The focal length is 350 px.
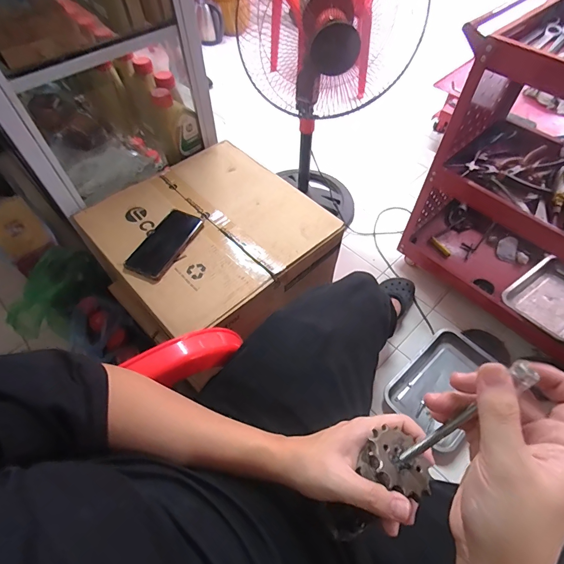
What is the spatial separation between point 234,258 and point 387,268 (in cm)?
76.6

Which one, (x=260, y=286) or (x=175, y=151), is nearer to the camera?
(x=260, y=286)

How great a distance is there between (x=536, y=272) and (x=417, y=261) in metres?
0.364

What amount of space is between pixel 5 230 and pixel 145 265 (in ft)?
2.420

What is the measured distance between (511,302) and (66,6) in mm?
1593

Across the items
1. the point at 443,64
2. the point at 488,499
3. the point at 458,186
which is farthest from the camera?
the point at 443,64

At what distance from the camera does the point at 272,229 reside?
2.354 feet

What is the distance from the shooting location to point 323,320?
1.667ft

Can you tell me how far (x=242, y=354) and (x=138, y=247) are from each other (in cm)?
34.8

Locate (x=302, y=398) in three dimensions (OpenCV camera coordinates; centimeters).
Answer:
(2.6, 14.5, 44.1)

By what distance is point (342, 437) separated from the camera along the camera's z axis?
301 millimetres

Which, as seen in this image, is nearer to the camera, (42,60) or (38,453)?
(38,453)

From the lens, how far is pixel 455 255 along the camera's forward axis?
1233mm

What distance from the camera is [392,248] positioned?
1.335 metres

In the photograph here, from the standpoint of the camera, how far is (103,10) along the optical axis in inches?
23.91

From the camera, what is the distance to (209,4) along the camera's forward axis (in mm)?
2244

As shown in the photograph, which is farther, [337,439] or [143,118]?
[143,118]

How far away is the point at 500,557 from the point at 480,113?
108.0 cm

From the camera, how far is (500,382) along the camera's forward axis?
0.206m

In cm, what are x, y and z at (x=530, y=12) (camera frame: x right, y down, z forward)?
(54.1, -58.6, 76.6)

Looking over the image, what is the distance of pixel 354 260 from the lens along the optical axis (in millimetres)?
1312

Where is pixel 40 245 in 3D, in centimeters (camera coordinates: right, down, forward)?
(-79.5, -12.1, 116.0)

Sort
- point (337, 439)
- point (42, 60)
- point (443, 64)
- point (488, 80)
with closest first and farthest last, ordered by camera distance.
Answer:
point (337, 439), point (42, 60), point (488, 80), point (443, 64)
